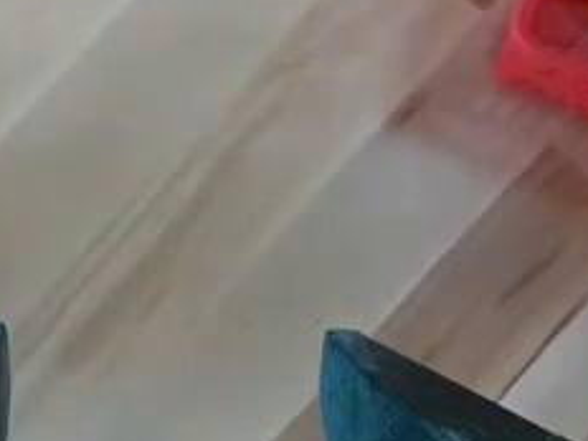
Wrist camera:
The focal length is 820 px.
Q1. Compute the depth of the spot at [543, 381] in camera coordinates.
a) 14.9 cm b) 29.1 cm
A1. b) 29.1 cm

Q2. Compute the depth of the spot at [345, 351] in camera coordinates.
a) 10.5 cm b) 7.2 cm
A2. a) 10.5 cm

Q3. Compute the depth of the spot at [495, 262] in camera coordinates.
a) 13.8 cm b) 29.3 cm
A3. b) 29.3 cm

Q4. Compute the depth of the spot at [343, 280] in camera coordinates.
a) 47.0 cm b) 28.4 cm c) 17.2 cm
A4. b) 28.4 cm

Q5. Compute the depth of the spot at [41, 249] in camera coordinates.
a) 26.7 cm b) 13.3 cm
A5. a) 26.7 cm

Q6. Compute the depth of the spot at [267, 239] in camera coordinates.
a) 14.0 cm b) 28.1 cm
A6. b) 28.1 cm

